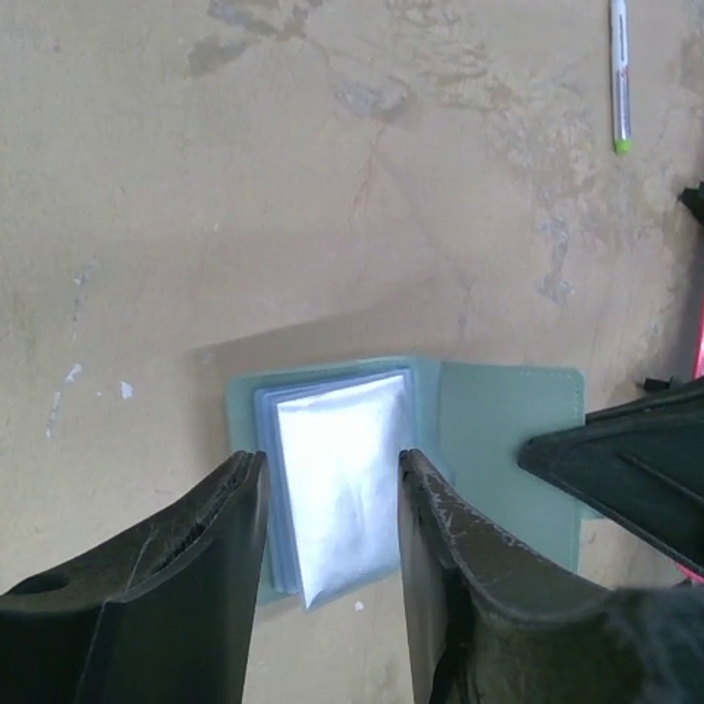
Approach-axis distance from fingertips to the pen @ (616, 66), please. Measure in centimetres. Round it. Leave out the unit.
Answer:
36
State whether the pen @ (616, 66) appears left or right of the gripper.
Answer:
right
